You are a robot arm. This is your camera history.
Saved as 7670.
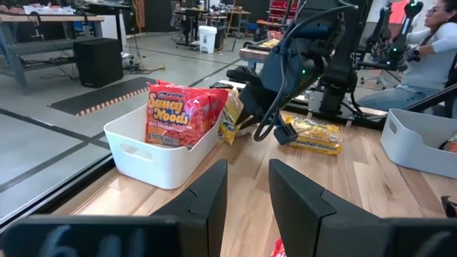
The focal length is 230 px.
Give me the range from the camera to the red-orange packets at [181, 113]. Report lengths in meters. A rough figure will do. 0.43 meters
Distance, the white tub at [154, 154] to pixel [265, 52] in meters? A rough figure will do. 1.63 meters
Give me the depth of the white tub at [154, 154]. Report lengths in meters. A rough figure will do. 0.33 meters
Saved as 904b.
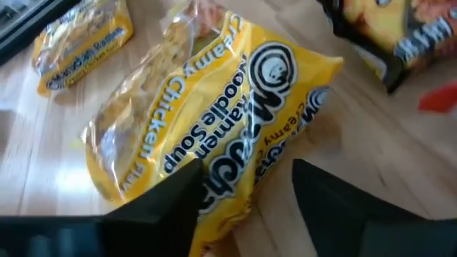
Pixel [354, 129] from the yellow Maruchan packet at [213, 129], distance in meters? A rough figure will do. 0.07 meters
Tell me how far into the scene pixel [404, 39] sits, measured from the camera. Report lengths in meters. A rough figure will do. 0.10 meters
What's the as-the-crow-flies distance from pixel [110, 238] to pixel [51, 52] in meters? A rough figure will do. 0.30 meters
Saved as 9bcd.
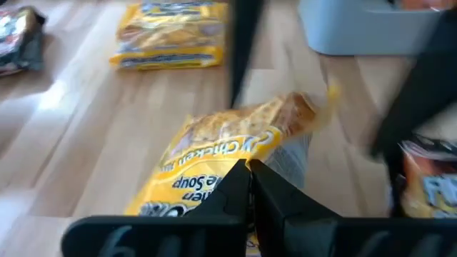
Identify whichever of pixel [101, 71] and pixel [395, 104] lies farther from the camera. pixel [101, 71]
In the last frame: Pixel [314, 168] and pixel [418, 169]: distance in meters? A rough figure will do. 0.07 meters
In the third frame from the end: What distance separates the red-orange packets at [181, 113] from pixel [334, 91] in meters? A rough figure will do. 0.44 meters
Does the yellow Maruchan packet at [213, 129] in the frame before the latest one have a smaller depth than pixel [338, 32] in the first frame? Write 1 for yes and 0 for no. 1
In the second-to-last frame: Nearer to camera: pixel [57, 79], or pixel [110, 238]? pixel [110, 238]
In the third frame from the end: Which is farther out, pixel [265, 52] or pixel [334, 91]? pixel [265, 52]
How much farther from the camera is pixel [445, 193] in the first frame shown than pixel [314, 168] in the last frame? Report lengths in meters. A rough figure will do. 0.22 meters
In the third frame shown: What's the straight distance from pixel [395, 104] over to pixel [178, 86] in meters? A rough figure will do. 0.21 meters
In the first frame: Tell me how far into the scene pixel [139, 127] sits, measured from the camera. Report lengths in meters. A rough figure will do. 0.44 meters
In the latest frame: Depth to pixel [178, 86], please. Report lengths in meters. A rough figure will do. 0.26 meters
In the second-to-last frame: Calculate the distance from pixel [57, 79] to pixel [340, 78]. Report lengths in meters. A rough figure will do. 0.28 meters
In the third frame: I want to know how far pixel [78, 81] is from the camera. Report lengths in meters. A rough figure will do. 0.27 meters
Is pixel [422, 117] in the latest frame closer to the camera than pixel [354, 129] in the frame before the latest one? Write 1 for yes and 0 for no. 1
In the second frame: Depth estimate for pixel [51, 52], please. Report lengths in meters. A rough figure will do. 0.25 meters
